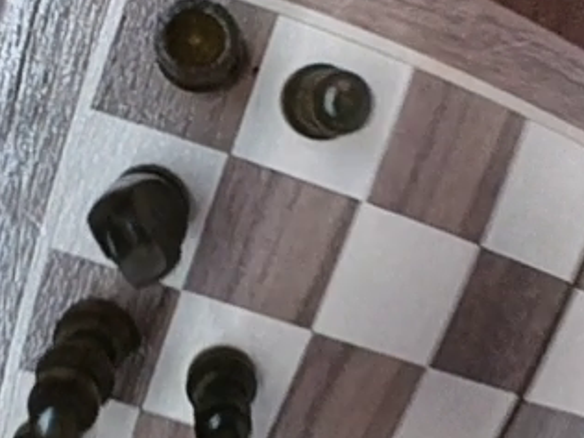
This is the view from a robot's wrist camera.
the point at column 194, row 346 vs the point at column 170, row 58 farther: the point at column 194, row 346
the point at column 304, row 156 camera range: 12.9 cm
the point at column 13, row 159 depth from viewpoint: 12.2 cm
camera range to the point at column 32, row 207: 12.4 cm
depth to the point at column 298, row 161: 12.9 cm
the point at column 215, row 121 depth: 12.6 cm
